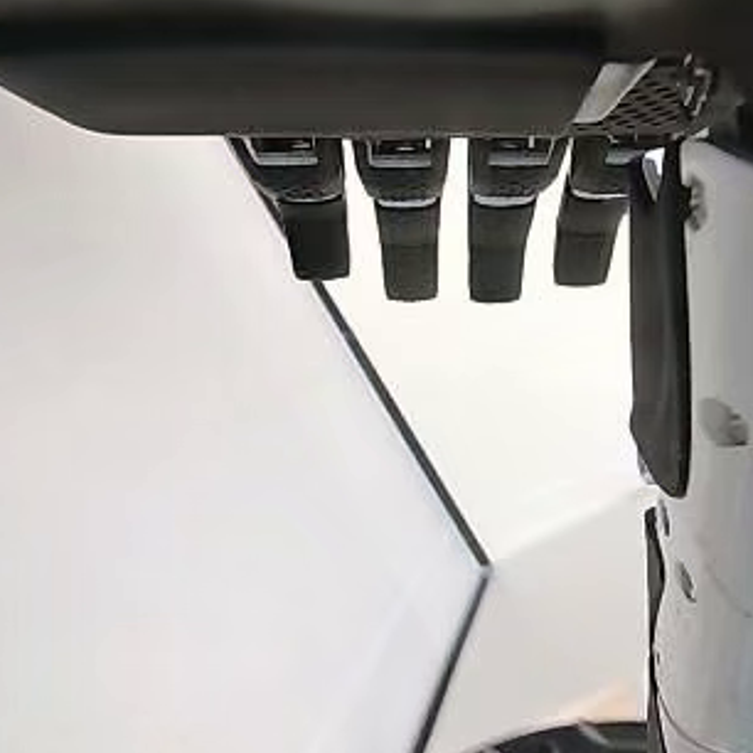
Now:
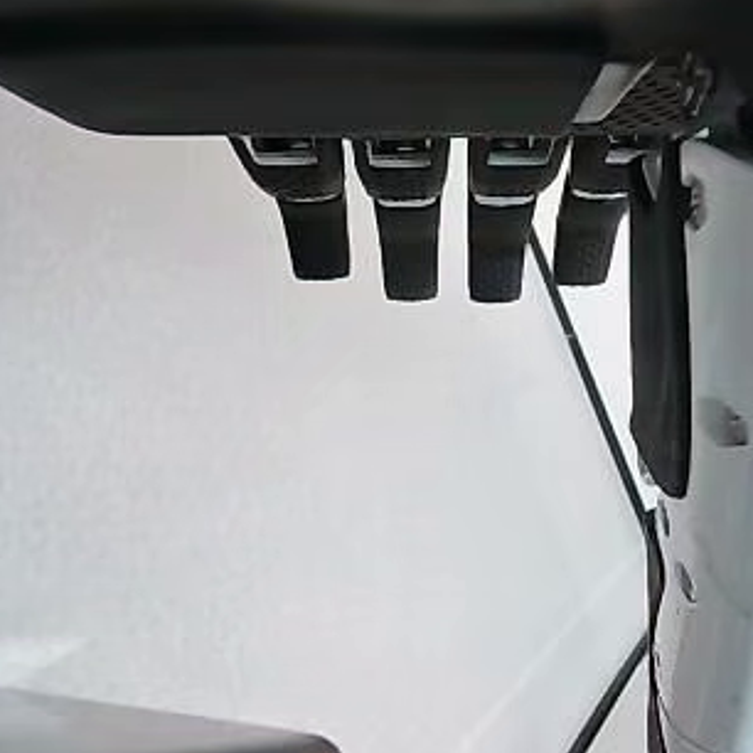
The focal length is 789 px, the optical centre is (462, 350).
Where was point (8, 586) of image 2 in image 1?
out of view
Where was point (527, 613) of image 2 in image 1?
[344, 613]
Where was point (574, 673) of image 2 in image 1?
[404, 664]
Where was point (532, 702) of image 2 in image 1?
[365, 705]
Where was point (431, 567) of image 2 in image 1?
[227, 585]
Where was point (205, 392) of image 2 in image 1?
out of view
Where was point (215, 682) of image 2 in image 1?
out of view
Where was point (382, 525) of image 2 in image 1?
[159, 549]
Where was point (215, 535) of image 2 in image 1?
out of view
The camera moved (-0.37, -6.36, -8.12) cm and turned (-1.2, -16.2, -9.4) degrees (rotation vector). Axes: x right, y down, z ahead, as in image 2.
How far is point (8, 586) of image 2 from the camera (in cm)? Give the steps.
In image 1: out of view, so can't triangulate
Depth ≈ 65.7 cm
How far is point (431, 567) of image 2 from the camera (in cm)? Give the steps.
In image 1: (227, 585)
Lens distortion: small
Corrected for the turn = (227, 585) rotated by (1.2, 16.2, 9.4) degrees = (425, 535)
Disparity in y = 535 − 567 = -32 px
Pixels from centre = 535 − 350 = 185 px
Depth = (focal length × move down − pixels from centre × move ahead) ÷ disparity = (789 × (-6.36) − 185 × (-8.12)) ÷ (-32) = (-5018.04 − (-1502.2)) ÷ (-32) = -3515.84 ÷ (-32) = 109.9 cm
